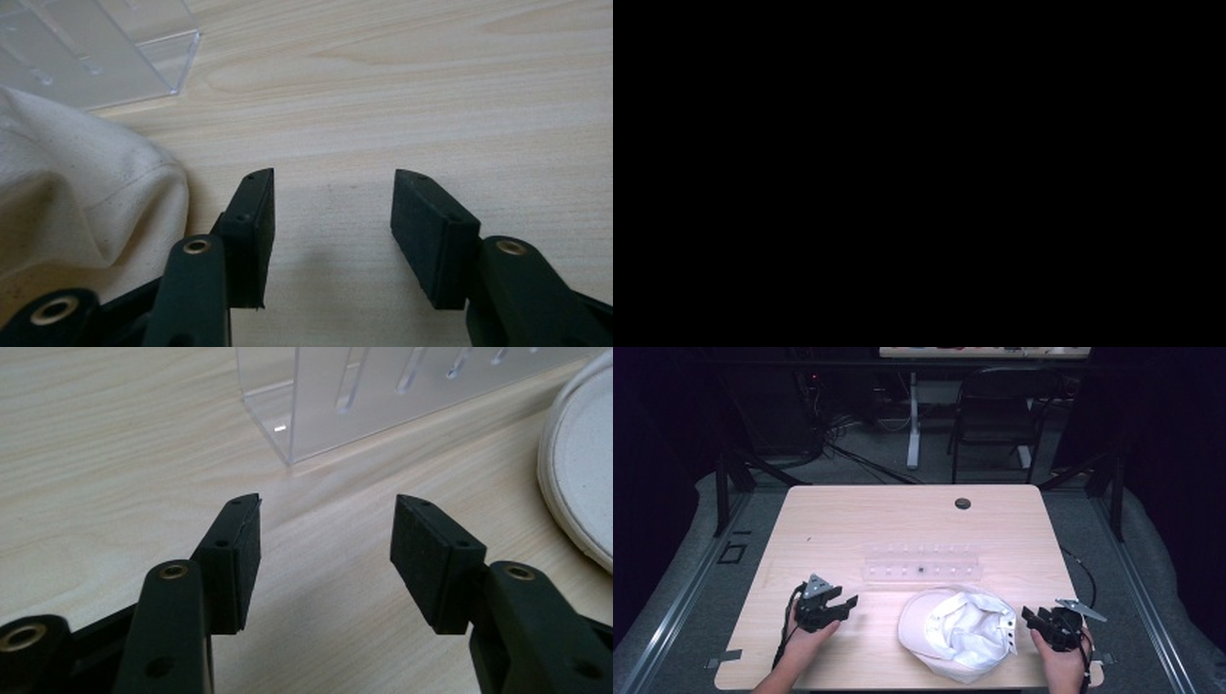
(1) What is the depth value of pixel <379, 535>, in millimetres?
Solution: 151 millimetres
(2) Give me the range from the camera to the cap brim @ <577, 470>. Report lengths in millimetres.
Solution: 164 millimetres
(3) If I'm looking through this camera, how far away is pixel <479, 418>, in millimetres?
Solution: 207 millimetres
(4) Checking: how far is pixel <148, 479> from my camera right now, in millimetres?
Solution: 156 millimetres
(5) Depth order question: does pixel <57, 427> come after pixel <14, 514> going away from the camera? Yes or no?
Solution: yes
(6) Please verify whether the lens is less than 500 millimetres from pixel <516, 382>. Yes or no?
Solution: yes
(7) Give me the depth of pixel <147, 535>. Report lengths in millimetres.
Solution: 140 millimetres
